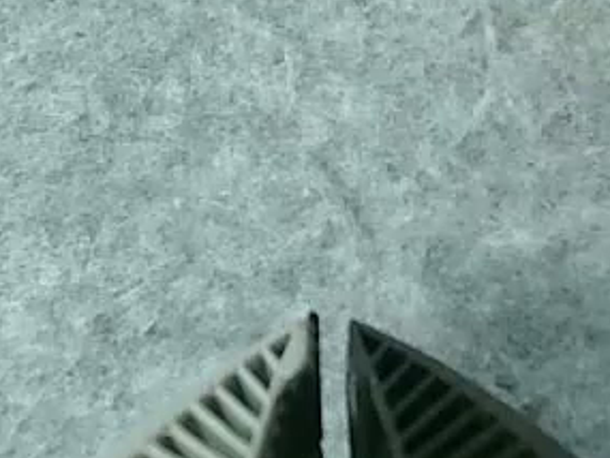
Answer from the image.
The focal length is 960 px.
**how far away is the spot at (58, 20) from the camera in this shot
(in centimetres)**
20.3 centimetres

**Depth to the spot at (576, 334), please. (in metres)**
0.152 metres

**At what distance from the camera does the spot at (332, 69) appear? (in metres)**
0.182 metres

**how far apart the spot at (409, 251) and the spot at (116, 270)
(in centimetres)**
5.6 centimetres

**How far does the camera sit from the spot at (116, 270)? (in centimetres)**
18.4 centimetres

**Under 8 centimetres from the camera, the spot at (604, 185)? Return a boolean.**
false

